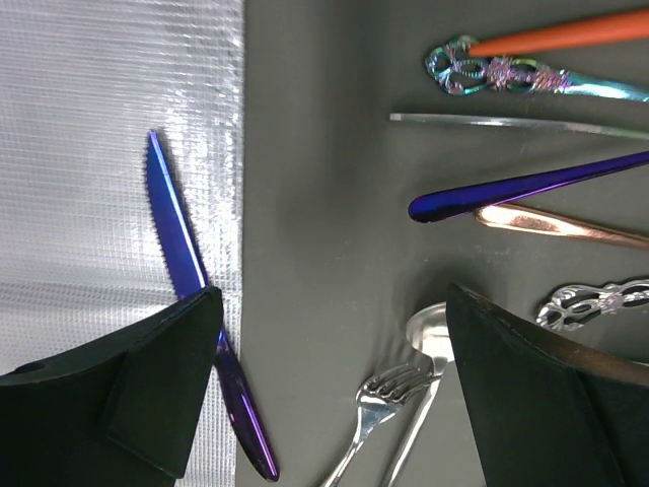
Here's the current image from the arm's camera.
Input: I'd like to know how much farther the point at (259, 368) is than the point at (320, 30) from where the camera is. Roughly is fine.
Output: With the point at (320, 30) set to zero depth, the point at (259, 368) sits at 7 cm.
Input: I'd like to know how much farther the slim dark blue metallic knife at (178, 244) is than the rainbow handle at (527, 77) from where the camera is. Roughly is fine.
Output: With the rainbow handle at (527, 77) set to zero depth, the slim dark blue metallic knife at (178, 244) sits at 4 cm.
Input: I'd like to know how much farther the copper handle at (558, 226) is than the orange handle at (568, 35) from where the camera is. Roughly is fine.
Output: With the orange handle at (568, 35) set to zero depth, the copper handle at (558, 226) sits at 3 cm.
Input: I'd like to know how much farther the silver fork at (390, 391) is than the silver scrollwork handle at (598, 299) from where the camera is. Roughly is fine.
Output: With the silver scrollwork handle at (598, 299) set to zero depth, the silver fork at (390, 391) sits at 3 cm.
Input: I'd like to know how much farther the point at (335, 250) is than the purple handle at (527, 187) from where the camera is. Roughly is fine.
Output: With the purple handle at (527, 187) set to zero depth, the point at (335, 250) sits at 3 cm.
Input: Would you say the point at (148, 297) sits under 10 cm away from the camera? Answer yes or no.
Output: No.
Input: Let me check the distance from the rainbow handle at (527, 77) to the silver fork at (390, 391). Roughly is fine.
Output: The 3D distance between the rainbow handle at (527, 77) and the silver fork at (390, 391) comes to 16 cm.
Input: Of the point at (202, 144) and the point at (355, 362), which lies nearer to the camera?
Output: Between the point at (202, 144) and the point at (355, 362), the one that comes first in depth is the point at (202, 144).
